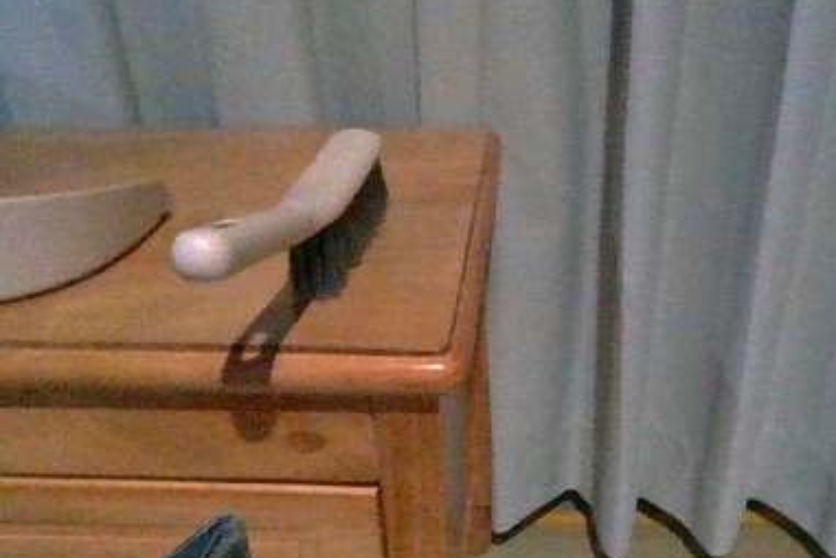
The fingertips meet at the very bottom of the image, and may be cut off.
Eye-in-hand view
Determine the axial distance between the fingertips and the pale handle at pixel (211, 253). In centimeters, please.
Looks like 24.8 centimeters.

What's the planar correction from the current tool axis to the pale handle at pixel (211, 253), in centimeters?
You'd move 13.5 centimeters left and 7.1 centimeters down.

